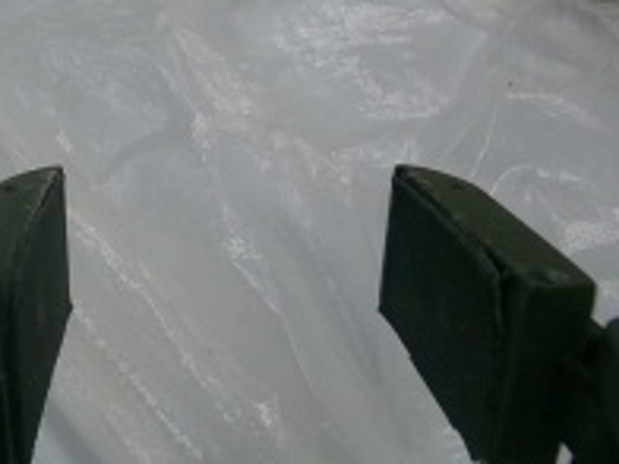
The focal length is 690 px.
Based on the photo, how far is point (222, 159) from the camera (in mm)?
186

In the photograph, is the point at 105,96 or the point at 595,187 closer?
the point at 595,187

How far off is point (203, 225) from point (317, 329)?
40 mm

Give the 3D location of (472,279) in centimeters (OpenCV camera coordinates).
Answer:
(1.9, 0.6, 8.6)

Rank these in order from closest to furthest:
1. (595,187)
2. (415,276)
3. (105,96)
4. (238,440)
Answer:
(415,276) < (238,440) < (595,187) < (105,96)

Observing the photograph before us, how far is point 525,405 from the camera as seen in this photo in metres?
0.083

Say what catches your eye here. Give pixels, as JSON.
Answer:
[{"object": "crumpled clear plastic bag", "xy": [342, 89]}]

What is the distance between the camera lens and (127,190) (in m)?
0.182

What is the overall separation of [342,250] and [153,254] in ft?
0.157

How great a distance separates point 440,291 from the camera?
0.308ft

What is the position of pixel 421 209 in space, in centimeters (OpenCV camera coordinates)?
(1.5, -0.3, 9.8)

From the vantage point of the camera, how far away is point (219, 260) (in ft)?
0.565

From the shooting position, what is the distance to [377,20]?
0.204m

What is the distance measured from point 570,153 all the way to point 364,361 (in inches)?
2.88

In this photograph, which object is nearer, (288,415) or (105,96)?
(288,415)

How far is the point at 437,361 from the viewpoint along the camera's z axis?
9.6 cm

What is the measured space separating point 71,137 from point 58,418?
81 mm

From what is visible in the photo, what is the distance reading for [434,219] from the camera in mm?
95
